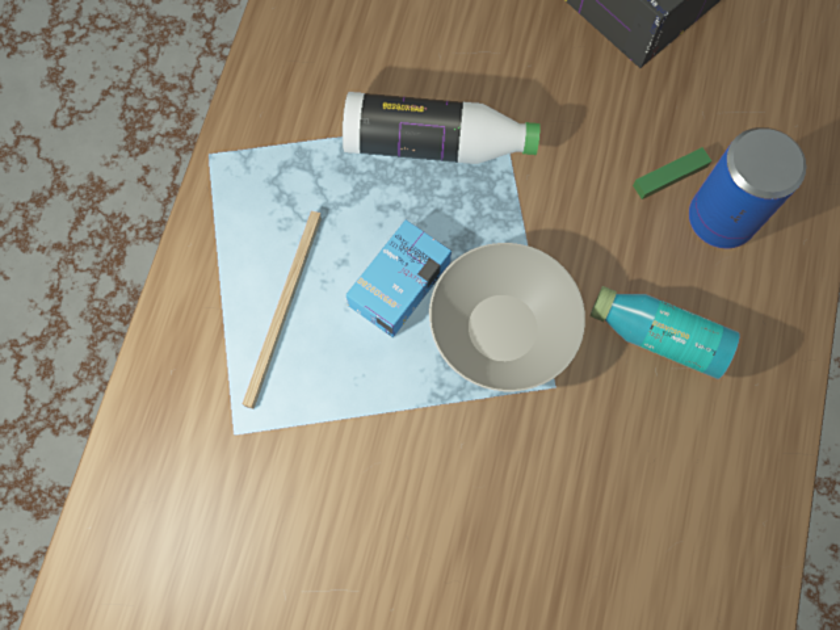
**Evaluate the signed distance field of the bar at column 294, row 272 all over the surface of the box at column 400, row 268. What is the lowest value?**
5.1 cm

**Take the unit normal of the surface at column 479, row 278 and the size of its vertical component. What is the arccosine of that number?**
45°

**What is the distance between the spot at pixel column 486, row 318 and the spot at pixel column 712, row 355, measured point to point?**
20.1 cm

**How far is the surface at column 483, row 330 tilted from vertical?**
90°

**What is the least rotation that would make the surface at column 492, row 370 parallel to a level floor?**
44°

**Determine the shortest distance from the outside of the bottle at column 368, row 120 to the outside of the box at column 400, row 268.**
6.8 cm

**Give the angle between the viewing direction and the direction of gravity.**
17°

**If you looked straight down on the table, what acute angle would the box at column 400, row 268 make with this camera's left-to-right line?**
54°

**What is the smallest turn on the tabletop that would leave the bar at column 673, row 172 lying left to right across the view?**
27°

